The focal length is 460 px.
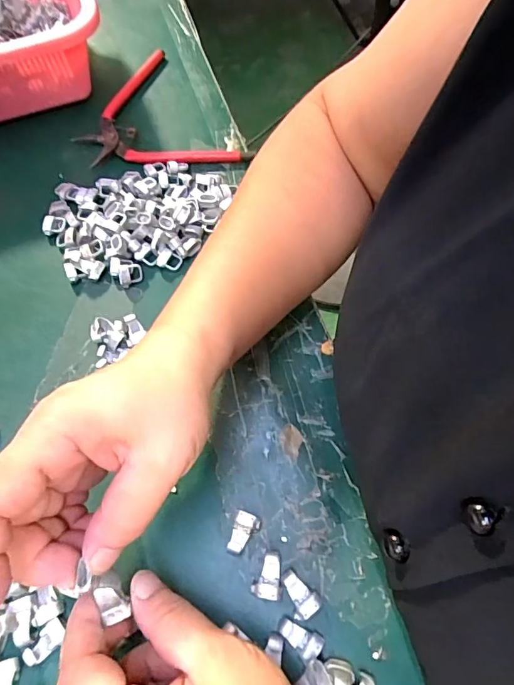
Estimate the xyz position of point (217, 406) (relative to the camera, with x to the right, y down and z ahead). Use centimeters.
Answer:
(-2.5, 4.1, 29.1)

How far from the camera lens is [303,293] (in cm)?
28.6

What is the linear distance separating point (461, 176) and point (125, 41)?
408 millimetres

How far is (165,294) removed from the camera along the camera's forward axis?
327 millimetres

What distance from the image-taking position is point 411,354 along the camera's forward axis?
0.558 ft

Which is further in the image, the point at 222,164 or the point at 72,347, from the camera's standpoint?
the point at 222,164

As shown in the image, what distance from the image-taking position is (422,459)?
163 mm

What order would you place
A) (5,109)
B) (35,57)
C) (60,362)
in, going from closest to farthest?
(60,362)
(35,57)
(5,109)

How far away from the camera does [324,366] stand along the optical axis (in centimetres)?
30.1

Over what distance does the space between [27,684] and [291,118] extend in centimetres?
35.1

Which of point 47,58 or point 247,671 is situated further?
point 47,58

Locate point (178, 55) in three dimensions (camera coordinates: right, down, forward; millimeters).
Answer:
(-74, -271, 433)

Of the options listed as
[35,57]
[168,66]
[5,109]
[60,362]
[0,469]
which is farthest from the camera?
[168,66]

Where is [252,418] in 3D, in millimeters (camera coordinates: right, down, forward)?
(-3, 48, 286)

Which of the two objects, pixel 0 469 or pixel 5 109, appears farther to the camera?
pixel 5 109

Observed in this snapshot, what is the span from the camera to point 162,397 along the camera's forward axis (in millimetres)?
197

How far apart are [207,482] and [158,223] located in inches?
7.55

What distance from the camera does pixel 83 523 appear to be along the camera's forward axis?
0.723 ft

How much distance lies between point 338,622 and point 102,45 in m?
0.51

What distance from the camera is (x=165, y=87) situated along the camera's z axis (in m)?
0.42

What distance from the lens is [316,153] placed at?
0.28 meters

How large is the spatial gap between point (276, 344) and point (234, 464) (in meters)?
0.08

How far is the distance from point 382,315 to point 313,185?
0.12m
